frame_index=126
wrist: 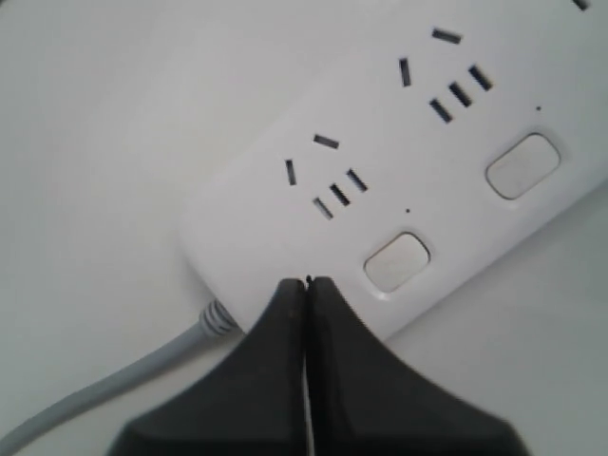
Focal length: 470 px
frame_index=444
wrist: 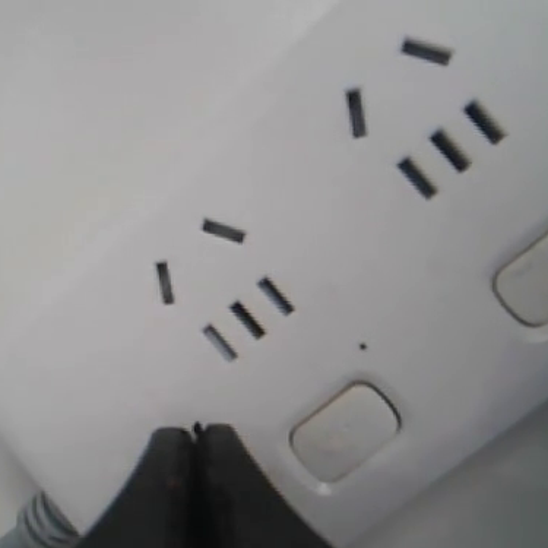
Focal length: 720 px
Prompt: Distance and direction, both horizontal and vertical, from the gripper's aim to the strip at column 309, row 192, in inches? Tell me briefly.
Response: You'd go 0.7 inches to the right and 2.0 inches up.

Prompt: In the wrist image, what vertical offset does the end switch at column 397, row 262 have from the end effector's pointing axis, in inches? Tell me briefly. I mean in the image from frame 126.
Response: 0.5 inches up in the wrist view.

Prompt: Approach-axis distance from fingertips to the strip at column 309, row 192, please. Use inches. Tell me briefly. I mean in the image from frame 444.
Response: Around 0.4 inches forward.

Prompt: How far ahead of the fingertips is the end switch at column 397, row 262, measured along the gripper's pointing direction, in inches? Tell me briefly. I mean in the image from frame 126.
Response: Around 0.5 inches to go.

